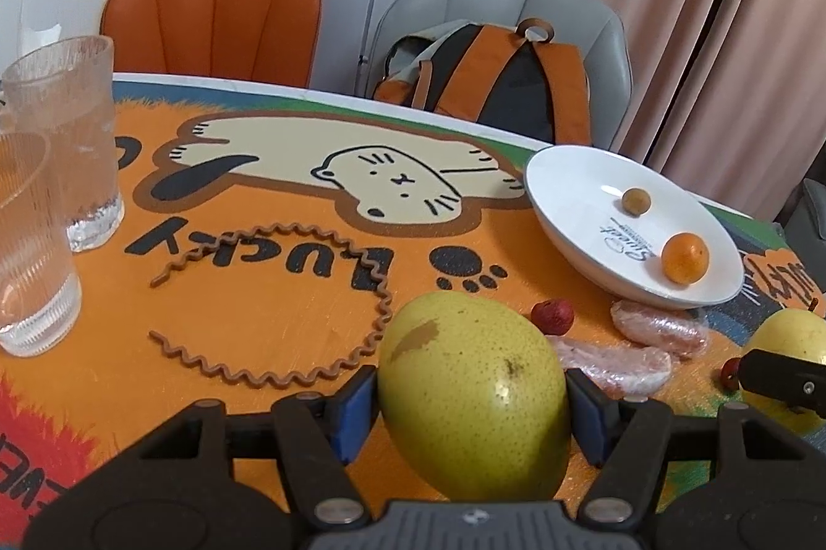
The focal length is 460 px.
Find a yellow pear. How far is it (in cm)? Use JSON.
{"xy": [473, 400], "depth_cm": 11.6}
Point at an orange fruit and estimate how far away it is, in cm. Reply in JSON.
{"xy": [686, 252], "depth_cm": 34.0}
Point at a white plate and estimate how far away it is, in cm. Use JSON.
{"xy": [576, 185], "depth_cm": 41.2}
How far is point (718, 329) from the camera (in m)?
0.34
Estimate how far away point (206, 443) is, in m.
0.07
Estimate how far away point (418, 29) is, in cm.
73.8
